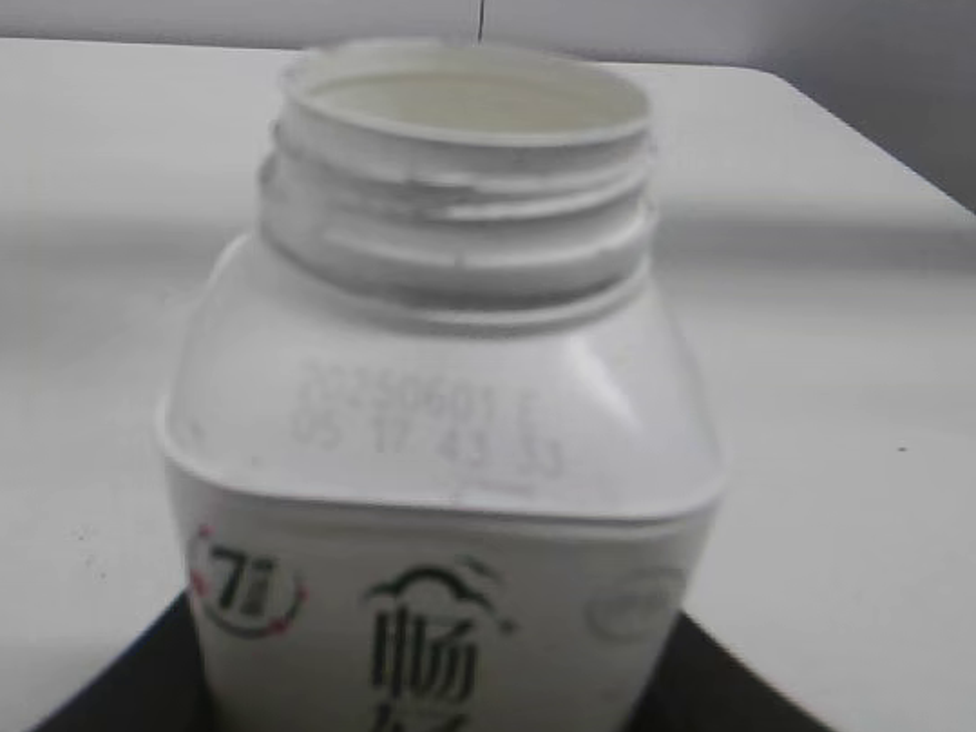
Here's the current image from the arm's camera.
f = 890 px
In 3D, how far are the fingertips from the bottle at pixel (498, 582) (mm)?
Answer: 48
